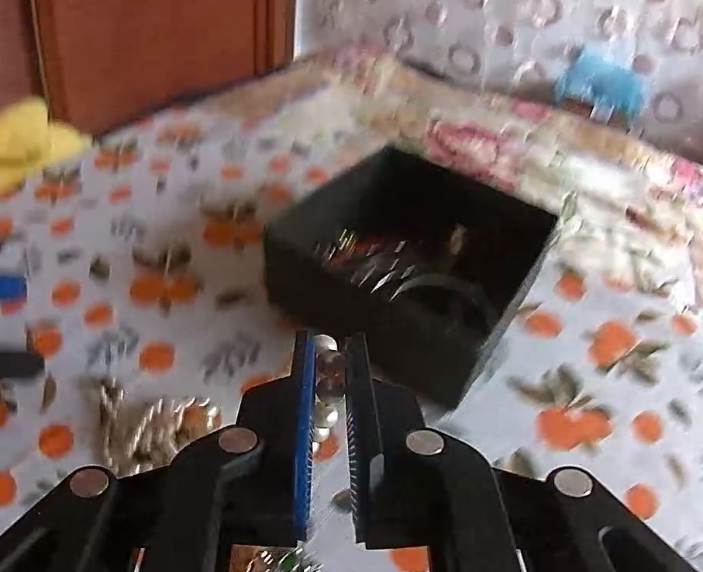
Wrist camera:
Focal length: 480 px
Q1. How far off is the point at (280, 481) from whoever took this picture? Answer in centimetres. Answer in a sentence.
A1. The depth of the point at (280, 481) is 7.7 centimetres.

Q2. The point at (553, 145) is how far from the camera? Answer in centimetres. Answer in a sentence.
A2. The point at (553, 145) sits 113.5 centimetres from the camera.

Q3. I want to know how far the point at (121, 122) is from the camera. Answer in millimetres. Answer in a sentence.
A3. In camera coordinates, the point at (121, 122) has a depth of 963 millimetres.

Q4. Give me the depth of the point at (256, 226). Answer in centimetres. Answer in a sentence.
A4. The distance between the lens and the point at (256, 226) is 33.1 centimetres.

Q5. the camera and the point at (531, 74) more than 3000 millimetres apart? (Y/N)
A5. N

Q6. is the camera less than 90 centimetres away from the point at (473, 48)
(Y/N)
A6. N

